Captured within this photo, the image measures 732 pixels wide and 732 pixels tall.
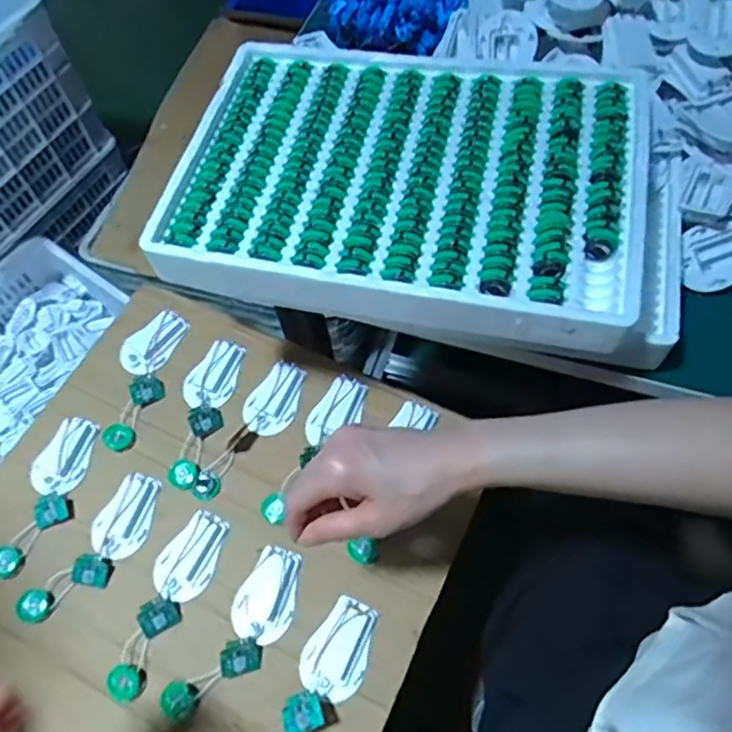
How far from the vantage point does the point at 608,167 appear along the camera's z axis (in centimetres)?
45.9

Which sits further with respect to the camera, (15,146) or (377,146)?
(15,146)

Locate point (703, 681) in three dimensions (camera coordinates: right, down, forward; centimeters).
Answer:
(14.1, 13.2, 25.8)

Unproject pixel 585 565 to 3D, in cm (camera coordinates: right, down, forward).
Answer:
(18.2, 16.6, 51.3)

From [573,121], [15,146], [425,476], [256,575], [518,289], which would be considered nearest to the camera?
[425,476]

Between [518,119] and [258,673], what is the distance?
50.2cm

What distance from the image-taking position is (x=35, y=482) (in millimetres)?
601

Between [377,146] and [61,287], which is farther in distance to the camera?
[61,287]

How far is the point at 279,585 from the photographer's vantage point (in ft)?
1.765

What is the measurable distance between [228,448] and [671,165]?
469mm

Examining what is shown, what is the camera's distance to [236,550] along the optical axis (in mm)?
576

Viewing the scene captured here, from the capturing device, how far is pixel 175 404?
63.8 cm

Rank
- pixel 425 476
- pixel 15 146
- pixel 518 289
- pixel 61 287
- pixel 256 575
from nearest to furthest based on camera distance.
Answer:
pixel 425 476 < pixel 518 289 < pixel 256 575 < pixel 15 146 < pixel 61 287

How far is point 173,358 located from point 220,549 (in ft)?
0.710

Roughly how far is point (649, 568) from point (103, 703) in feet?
1.504

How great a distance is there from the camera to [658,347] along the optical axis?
44.2 cm

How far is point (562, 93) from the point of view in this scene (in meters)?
0.492

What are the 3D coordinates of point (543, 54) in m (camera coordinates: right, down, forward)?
(0.158, -0.276, 0.548)

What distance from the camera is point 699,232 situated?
489 mm

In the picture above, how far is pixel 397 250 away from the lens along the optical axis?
1.478 ft

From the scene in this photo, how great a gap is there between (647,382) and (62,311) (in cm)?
101.4

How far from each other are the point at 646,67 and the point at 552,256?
0.213 m

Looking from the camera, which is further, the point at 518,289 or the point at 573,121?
the point at 573,121
